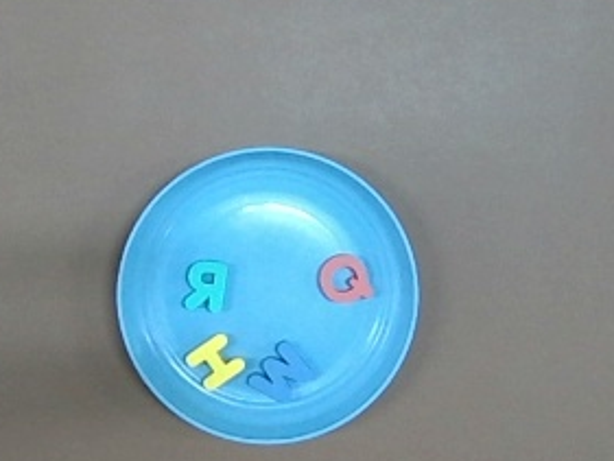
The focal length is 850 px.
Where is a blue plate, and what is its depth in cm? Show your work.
Position in the image: (269, 267)
Opposite edges: (116, 296), (418, 296)
Span in pixels = 418 − 116 = 302 px
Physical span ≈ 19.7 cm
Depth = focal length × physical span / span in pixels = 850 × 19.7 / 302 = 55.4 cm
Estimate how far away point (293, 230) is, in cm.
56.9
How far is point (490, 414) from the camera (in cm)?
58.4
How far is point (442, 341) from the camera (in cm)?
57.9
